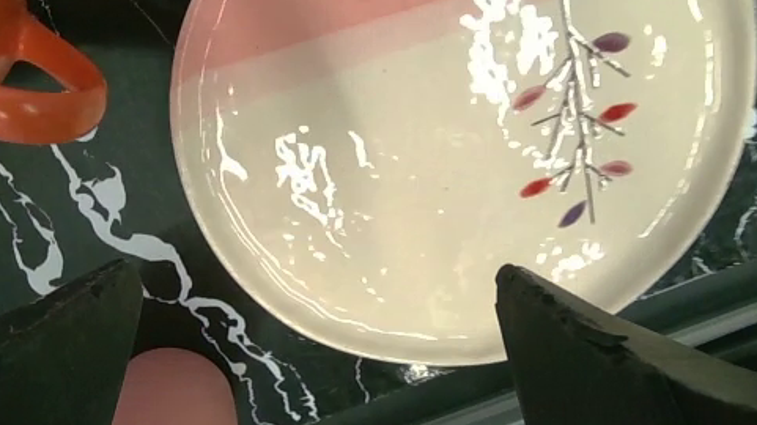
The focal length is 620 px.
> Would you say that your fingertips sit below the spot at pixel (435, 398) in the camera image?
no
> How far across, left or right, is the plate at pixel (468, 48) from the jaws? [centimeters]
right: 5.1 centimeters
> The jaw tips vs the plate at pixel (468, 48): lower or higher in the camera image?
lower
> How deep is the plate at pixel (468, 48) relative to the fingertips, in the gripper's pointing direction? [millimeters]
101 millimeters
